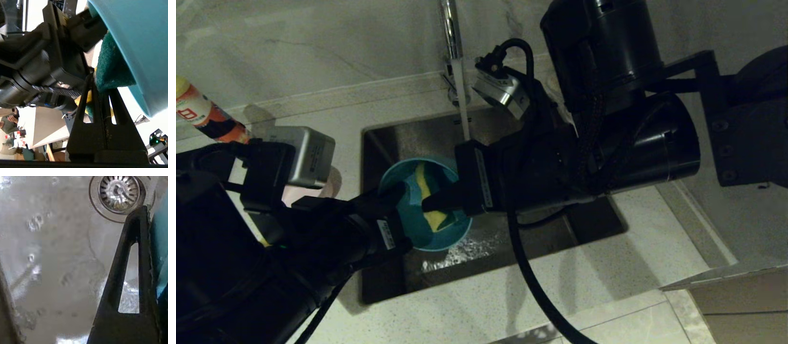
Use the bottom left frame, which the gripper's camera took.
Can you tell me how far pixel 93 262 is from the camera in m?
0.522

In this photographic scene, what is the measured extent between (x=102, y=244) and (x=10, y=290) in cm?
16.2

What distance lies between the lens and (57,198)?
54.5cm

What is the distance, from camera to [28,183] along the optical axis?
54.6 cm

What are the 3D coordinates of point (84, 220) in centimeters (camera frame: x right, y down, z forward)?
(0.2, -6.8, 53.8)

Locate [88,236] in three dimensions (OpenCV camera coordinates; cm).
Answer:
(0.9, -4.0, 53.3)

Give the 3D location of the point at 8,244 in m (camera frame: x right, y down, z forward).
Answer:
(-0.120, -0.027, 0.527)

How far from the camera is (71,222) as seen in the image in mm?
537

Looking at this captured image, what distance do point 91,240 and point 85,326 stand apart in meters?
0.140

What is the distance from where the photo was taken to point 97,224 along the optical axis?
538mm

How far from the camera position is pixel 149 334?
79mm

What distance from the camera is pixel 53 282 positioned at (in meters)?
0.514

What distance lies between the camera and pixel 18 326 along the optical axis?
1.642 feet

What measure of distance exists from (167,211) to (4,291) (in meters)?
0.435

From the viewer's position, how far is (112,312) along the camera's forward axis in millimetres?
88
